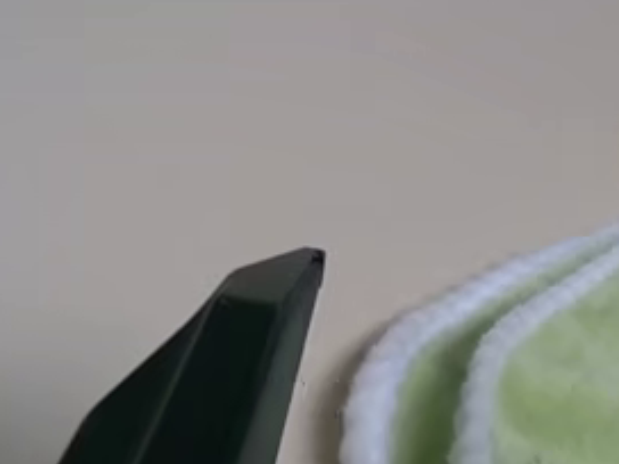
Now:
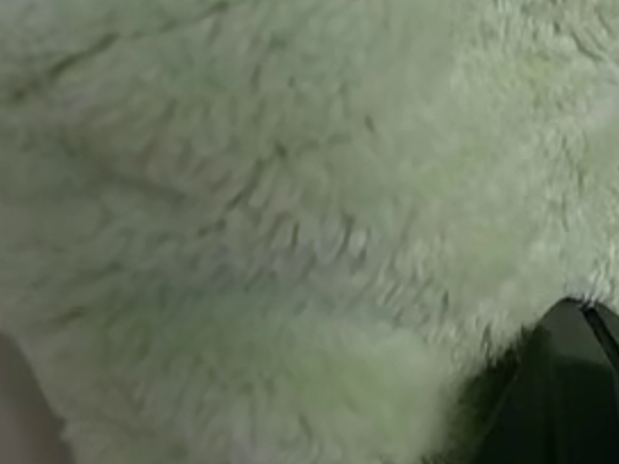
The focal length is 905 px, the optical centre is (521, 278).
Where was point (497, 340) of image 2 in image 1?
out of view
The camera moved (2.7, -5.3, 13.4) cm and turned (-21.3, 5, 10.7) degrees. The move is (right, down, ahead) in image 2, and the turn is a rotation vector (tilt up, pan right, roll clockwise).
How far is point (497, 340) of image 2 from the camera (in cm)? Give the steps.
In image 1: out of view, so can't triangulate
Depth ≈ 11.1 cm
